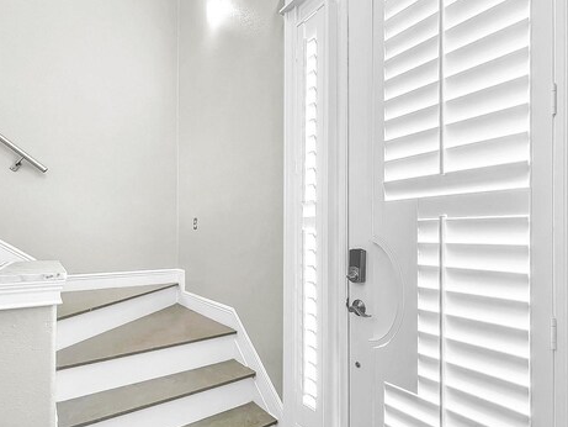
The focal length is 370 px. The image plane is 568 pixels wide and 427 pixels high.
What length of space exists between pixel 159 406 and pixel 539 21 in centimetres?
197

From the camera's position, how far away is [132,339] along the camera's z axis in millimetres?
1991

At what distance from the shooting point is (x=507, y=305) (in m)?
0.94

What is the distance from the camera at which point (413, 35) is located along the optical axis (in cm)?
122

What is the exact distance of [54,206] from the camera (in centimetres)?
263

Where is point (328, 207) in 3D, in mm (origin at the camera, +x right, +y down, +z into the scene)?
(188, -20, 1559)

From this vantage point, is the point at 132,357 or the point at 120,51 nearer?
the point at 132,357

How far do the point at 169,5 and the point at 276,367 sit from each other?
9.60 feet

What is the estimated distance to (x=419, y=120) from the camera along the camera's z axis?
1200 mm

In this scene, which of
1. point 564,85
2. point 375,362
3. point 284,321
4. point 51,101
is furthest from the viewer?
point 51,101

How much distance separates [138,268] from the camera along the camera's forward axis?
9.58 feet

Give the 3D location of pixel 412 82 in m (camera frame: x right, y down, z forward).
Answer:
(0.42, -0.43, 1.23)

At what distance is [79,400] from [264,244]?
113 centimetres

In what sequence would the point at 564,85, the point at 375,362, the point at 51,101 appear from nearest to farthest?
the point at 564,85 < the point at 375,362 < the point at 51,101

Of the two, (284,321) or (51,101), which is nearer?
(284,321)

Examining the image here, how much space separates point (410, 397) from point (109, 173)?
2.57m

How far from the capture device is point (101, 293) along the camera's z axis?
8.33 ft

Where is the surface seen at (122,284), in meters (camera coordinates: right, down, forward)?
(-1.24, 0.55, 2.83)

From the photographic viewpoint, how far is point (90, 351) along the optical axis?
182 cm

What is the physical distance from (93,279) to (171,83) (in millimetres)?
1690

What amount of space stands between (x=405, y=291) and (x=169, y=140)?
2502mm

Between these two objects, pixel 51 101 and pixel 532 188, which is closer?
pixel 532 188

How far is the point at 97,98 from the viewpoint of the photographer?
2805 millimetres
